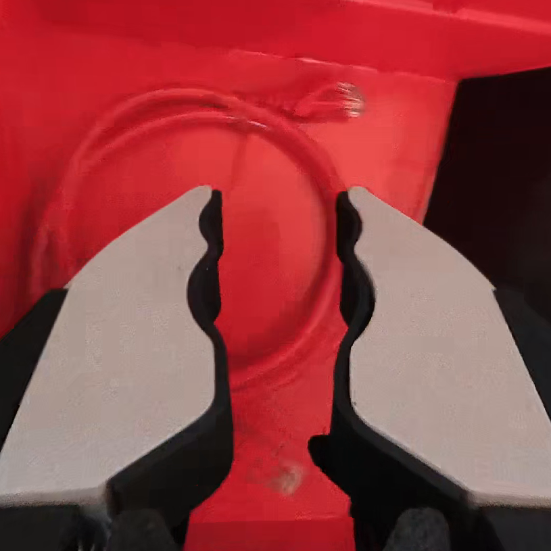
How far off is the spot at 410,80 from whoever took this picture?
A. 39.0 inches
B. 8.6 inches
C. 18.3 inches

B.

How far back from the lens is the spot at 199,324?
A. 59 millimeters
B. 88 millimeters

B.

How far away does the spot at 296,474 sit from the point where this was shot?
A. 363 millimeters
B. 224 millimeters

B.

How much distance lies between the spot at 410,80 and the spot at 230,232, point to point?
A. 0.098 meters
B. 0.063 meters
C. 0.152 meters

A.

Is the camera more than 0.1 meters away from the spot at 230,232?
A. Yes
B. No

A.

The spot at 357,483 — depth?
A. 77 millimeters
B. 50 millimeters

A.

